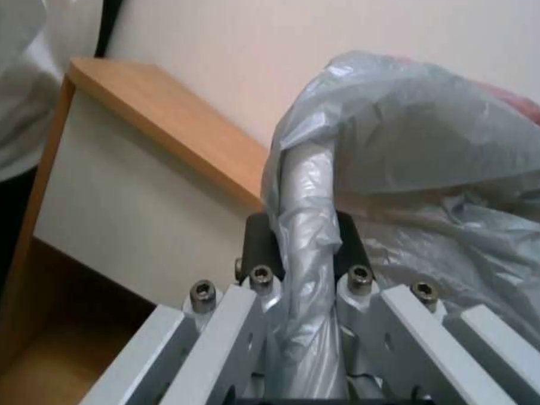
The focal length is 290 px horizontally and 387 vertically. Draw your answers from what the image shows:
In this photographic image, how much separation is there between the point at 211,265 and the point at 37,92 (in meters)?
0.265

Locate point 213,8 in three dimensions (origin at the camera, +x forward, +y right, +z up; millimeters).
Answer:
(572, -112, 290)

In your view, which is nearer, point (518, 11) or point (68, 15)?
point (68, 15)

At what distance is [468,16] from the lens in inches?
24.54

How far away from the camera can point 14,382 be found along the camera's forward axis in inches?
16.02

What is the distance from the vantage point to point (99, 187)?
1.022 ft

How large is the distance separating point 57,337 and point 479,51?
94.4cm

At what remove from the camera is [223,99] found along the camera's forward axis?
2.020 feet

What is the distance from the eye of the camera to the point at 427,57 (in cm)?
63.9

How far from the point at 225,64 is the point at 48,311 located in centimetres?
46.1

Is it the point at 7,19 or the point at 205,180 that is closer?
the point at 7,19

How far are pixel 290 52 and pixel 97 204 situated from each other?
0.442 m

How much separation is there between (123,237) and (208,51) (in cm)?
37.3

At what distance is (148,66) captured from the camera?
0.535 metres

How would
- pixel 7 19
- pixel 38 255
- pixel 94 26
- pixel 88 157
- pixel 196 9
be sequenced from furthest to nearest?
pixel 196 9 → pixel 94 26 → pixel 38 255 → pixel 88 157 → pixel 7 19

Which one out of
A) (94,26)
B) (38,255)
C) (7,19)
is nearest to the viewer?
(7,19)

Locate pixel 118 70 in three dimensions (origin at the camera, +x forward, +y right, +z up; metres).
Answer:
(0.362, -0.191, 0.126)

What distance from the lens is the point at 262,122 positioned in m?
0.635

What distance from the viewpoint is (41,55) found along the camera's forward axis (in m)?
0.330

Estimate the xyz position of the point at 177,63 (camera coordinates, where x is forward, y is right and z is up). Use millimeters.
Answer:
(589, -190, 213)

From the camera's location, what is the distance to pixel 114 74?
1.096 ft

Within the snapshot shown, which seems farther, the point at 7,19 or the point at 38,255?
the point at 38,255

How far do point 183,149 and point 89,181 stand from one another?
0.110 metres
